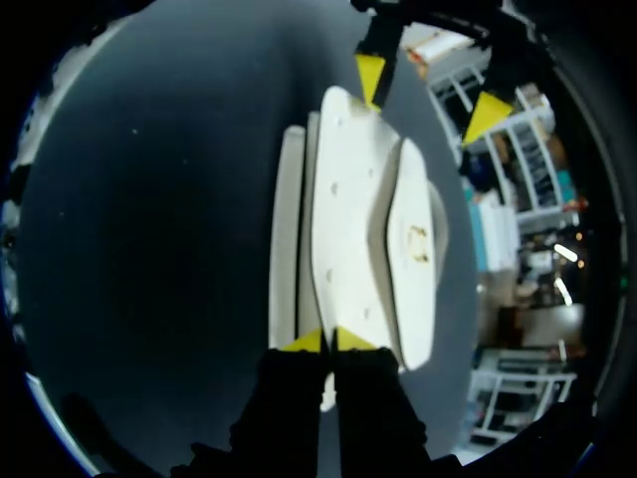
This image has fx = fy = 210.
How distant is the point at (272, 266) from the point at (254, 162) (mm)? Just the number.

78

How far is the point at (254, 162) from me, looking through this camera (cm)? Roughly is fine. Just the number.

14

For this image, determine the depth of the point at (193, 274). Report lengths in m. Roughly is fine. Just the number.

0.11

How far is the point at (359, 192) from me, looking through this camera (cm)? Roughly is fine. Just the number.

13

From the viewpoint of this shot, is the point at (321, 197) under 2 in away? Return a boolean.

false

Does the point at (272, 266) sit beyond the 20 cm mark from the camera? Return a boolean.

false

